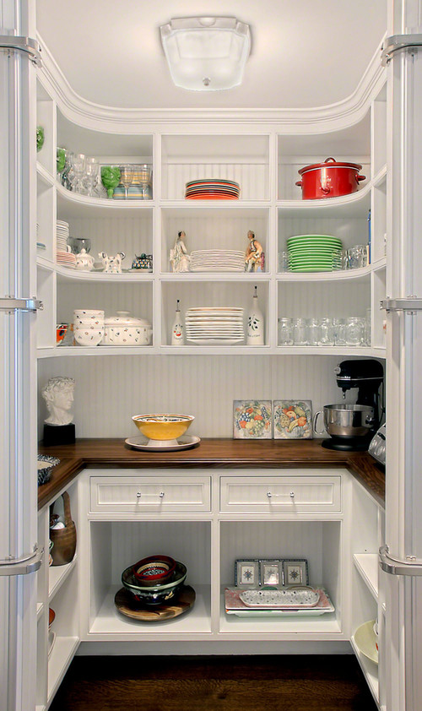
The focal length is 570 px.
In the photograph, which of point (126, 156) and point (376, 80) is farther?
point (126, 156)

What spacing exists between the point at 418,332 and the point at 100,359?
2106 millimetres

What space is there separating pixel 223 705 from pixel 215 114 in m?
2.57

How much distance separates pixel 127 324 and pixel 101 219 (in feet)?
2.22

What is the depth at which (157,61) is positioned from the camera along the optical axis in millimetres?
2197

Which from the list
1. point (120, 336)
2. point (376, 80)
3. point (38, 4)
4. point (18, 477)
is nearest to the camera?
point (18, 477)

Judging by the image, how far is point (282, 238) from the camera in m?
3.06

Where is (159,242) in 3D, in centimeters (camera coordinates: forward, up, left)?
(272, 54, 25)

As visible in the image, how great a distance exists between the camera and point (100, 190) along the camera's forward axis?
2787 millimetres

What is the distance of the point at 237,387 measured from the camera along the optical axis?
10.0 feet

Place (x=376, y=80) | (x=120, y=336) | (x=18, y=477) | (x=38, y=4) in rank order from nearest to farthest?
1. (x=18, y=477)
2. (x=38, y=4)
3. (x=376, y=80)
4. (x=120, y=336)

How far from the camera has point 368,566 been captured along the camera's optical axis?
238 centimetres

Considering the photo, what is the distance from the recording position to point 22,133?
4.03 ft

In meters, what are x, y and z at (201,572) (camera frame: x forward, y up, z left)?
(3.02, -1.16, 0.05)

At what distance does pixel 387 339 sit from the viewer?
131cm

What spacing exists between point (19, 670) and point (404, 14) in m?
1.66

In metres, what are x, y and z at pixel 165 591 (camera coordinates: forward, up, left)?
(2.64, -1.10, 0.21)

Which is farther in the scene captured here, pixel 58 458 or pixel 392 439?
pixel 58 458

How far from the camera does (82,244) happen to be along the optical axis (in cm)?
284

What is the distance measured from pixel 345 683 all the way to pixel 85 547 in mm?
1259

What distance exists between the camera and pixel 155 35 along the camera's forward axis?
2.02 meters

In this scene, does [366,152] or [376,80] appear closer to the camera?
[376,80]

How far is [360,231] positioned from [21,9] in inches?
85.3
